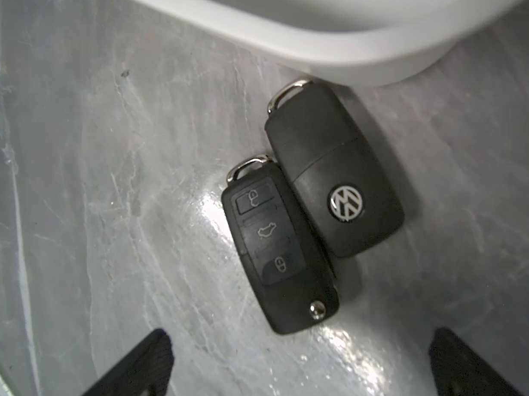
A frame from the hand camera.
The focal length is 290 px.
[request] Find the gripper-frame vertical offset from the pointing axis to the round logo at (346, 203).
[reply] 33 millimetres up
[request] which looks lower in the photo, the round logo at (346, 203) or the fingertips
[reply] the fingertips
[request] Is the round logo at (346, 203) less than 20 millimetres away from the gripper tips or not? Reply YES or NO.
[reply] NO
